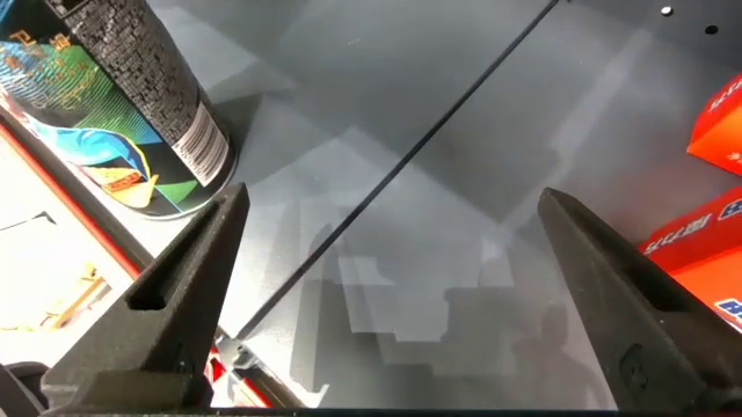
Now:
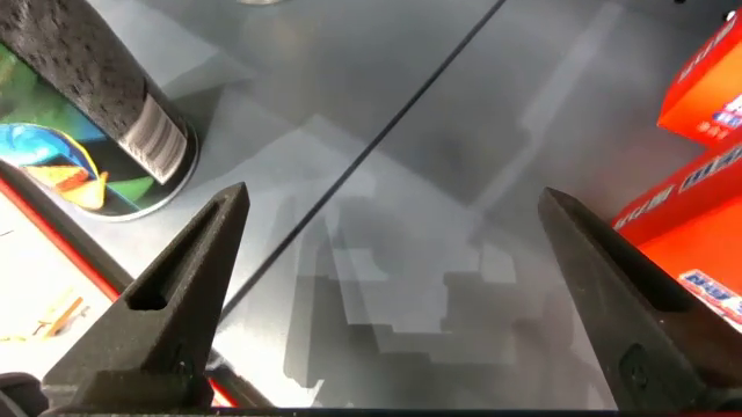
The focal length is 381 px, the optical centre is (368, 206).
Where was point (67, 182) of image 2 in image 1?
[120, 182]
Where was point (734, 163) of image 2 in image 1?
out of view
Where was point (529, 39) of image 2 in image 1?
[560, 63]
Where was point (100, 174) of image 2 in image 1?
[151, 176]
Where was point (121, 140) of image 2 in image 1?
[174, 145]
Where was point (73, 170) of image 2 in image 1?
[128, 172]
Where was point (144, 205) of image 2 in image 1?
[185, 207]
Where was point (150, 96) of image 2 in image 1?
[201, 104]
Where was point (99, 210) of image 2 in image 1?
[143, 209]
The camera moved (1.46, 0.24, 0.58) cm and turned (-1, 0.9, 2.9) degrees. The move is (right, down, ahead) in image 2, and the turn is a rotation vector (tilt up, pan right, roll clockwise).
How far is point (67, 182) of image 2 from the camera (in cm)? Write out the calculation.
Match in image 1: (120, 182)
Lens distortion: small
Without the rotation = (120, 182) rotated by (1, -0.9, -2.9) degrees = (110, 188)
Parallax in x = 110 - 67 = 43 px
Pixels from centre = 110 - 368 = -258 px
Depth = (focal length × move right - pixels from centre × move ahead) / parallax = (381 × 1.46 - (-258) × 0.58) / 43 = (556.26 - (-149.64)) / 43 = 705.9 / 43 = 16.4 cm
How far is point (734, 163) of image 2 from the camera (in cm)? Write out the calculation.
Match in image 1: out of view, so can't triangulate
Depth by eye ≈ 10.7 cm
